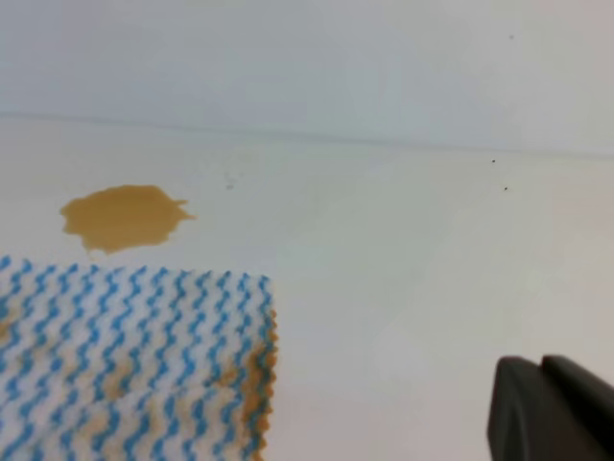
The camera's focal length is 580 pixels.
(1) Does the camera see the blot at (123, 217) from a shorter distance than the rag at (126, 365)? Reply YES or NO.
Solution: NO.
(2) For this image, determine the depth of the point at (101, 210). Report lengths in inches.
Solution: About 17.3 inches.
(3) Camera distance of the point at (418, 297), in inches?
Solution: Depth: 15.9 inches.
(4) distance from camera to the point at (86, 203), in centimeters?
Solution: That's 44.4 centimeters.
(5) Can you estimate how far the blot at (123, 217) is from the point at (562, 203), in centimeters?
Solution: Best guess: 39.0 centimeters.
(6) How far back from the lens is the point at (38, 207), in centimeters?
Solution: Its depth is about 43.1 centimeters.
